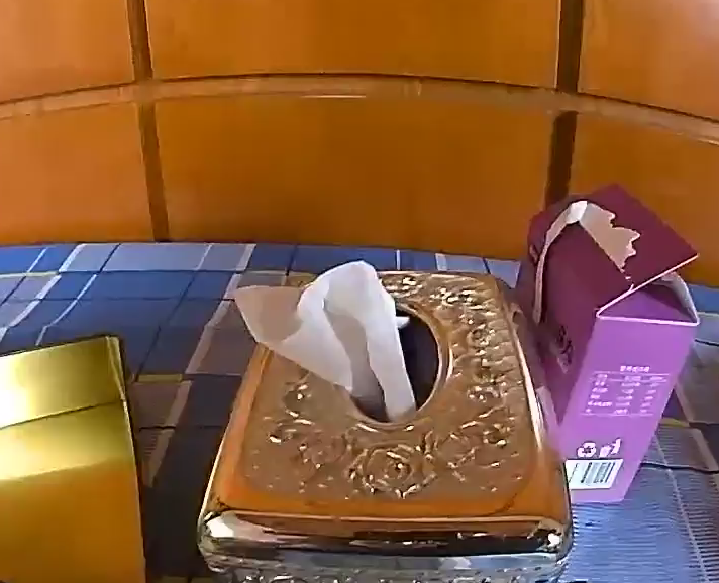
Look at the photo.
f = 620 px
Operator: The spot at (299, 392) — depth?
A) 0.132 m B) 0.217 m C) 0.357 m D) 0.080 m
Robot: B)
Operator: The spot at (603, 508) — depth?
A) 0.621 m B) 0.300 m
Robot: B)
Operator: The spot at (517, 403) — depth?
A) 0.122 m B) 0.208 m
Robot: B)
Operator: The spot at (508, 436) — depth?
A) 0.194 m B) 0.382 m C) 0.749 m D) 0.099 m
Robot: A)
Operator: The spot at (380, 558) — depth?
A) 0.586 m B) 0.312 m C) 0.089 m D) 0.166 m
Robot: D)
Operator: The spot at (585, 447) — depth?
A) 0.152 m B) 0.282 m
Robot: B)
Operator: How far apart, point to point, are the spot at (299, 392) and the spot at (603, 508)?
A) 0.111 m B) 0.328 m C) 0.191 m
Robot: C)
